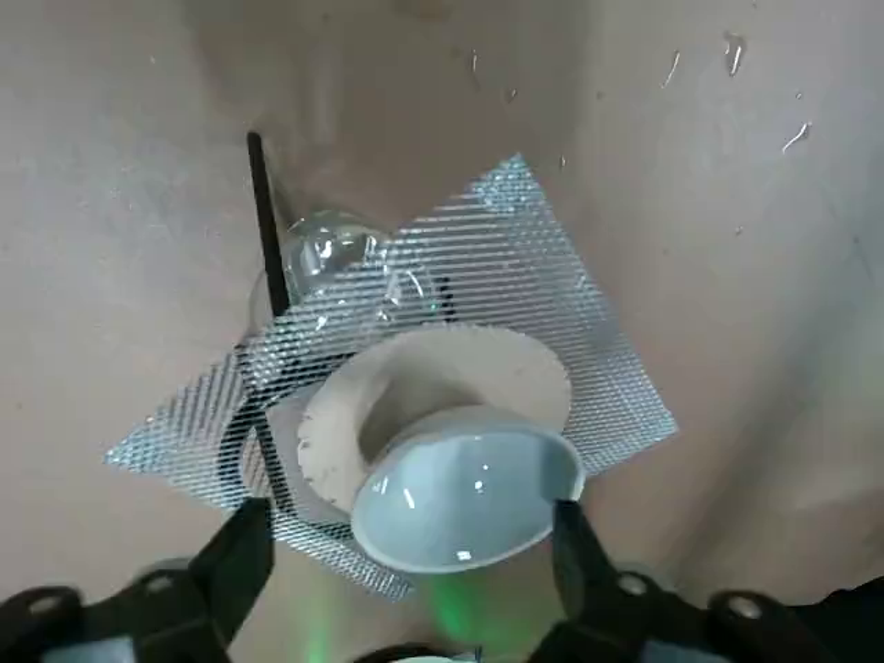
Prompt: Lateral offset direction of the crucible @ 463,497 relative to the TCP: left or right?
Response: I'd say right.

